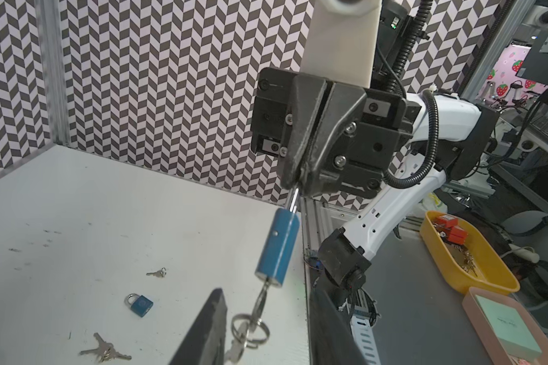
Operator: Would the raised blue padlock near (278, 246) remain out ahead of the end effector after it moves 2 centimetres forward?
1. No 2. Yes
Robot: 1
